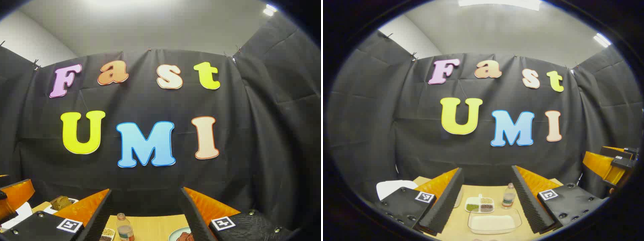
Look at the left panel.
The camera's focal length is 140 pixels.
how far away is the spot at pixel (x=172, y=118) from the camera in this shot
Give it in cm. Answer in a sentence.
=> In this image, the depth of the spot at pixel (x=172, y=118) is roughly 87.0 centimeters.
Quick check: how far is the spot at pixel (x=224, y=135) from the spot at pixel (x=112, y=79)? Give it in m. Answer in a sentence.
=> The spot at pixel (x=224, y=135) and the spot at pixel (x=112, y=79) are 0.889 meters apart.
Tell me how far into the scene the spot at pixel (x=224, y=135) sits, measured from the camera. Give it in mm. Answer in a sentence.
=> The depth of the spot at pixel (x=224, y=135) is 865 millimeters.
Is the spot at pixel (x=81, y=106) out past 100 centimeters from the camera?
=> Nope.
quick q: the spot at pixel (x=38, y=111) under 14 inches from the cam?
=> Nope.
